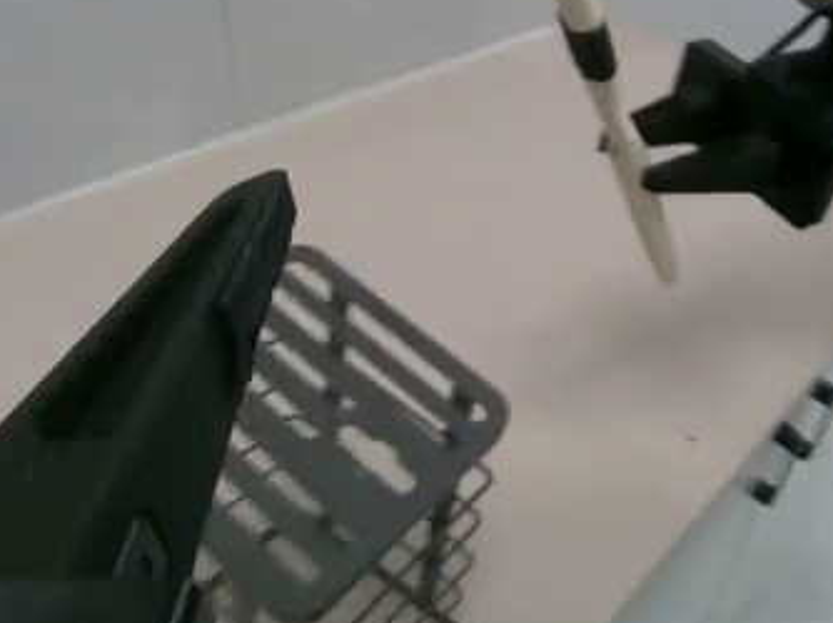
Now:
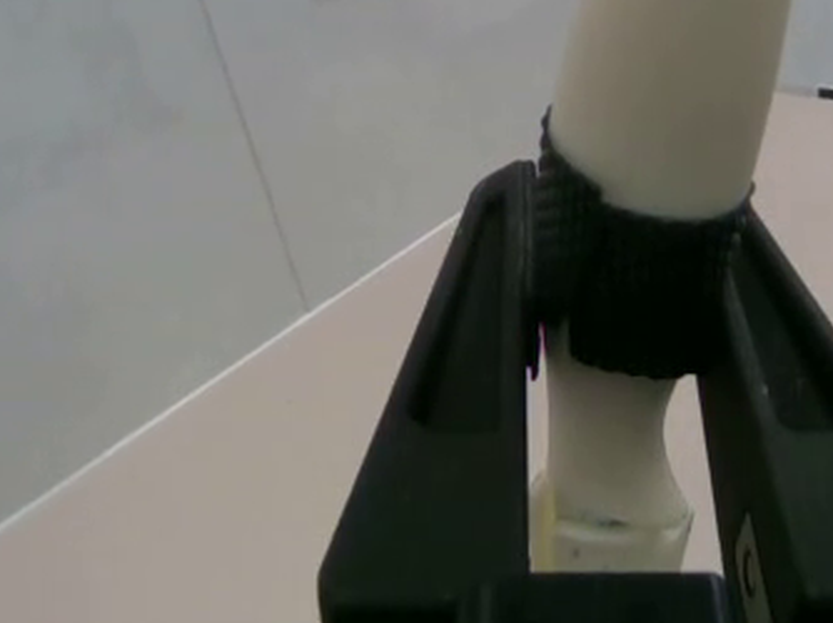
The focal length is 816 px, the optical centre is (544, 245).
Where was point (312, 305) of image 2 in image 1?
[244, 129]
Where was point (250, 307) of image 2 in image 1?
[190, 116]
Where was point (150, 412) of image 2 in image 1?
[85, 183]
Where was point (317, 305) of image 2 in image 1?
[249, 130]
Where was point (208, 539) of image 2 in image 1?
[124, 289]
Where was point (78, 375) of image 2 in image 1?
[30, 132]
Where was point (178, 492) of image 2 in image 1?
[102, 249]
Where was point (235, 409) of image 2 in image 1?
[162, 197]
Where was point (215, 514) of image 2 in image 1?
[133, 272]
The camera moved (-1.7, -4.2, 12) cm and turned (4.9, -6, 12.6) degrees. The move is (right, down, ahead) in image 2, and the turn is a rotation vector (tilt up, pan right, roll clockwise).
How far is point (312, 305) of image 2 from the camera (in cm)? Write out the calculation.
In image 1: (244, 129)
Lens distortion: small
With the camera's turn undone = (244, 129) rotated by (-4.9, 6, -12.6) degrees = (329, 258)
Shift in y = 258 − 305 = -47 px
Pixels from centre = 258 − 245 = 13 px
Depth = (focal length × move down − pixels from centre × move ahead) / shift = (816 × (-4.2) − 13 × 12) / (-47) = (-3427.2 − 156) / (-47) = -3583.2 / (-47) = 76.2 cm
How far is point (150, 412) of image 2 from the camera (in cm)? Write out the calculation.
In image 1: (85, 183)
Lens distortion: small
With the camera's turn undone = (85, 183) rotated by (-4.9, 6, -12.6) degrees = (195, 341)
Shift in y = 341 − 412 = -71 px
Pixels from centre = 341 − 245 = 96 px
Depth = (focal length × move down − pixels from centre × move ahead) / shift = (816 × (-4.2) − 96 × 12) / (-71) = (-3427.2 − 1152) / (-71) = -4579.2 / (-71) = 64.5 cm
